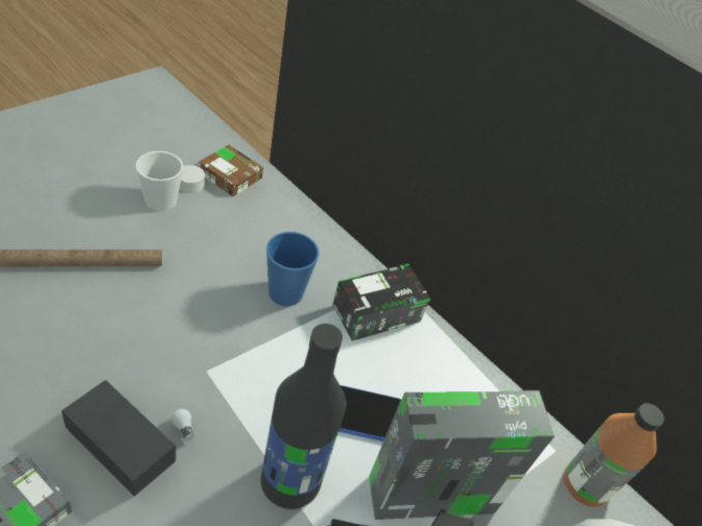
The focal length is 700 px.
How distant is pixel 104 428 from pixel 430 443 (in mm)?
391

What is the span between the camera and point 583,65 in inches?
43.42

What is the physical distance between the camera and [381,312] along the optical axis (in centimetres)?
101.0

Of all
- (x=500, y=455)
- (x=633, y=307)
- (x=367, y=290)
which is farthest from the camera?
(x=633, y=307)

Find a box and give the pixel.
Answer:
[231,170]

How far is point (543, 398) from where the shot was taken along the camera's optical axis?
1.49 metres

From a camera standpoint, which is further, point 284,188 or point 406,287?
point 284,188

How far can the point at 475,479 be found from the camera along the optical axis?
0.80m

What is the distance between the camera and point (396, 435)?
77.3cm

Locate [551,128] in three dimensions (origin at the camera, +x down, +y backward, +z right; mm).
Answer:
(-232, -1197, 346)

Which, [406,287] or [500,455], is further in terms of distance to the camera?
[406,287]

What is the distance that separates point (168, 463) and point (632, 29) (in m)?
0.89

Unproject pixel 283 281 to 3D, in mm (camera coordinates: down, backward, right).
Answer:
(26, -1006, -97)

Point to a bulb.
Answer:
[183, 423]

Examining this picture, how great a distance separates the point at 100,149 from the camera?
1223 millimetres

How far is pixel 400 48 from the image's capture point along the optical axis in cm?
137.6

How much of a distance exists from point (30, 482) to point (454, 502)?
0.49m

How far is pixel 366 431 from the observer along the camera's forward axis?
92.7cm

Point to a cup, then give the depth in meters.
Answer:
(160, 168), 1.150 meters

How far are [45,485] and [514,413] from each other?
0.53 metres
